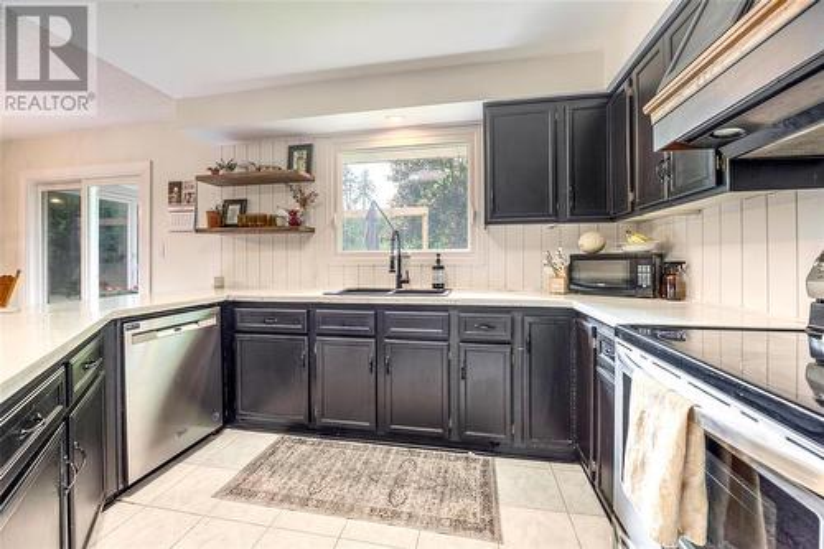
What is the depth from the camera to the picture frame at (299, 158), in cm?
327.0
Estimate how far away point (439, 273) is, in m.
2.951
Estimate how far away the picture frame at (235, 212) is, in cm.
341.0
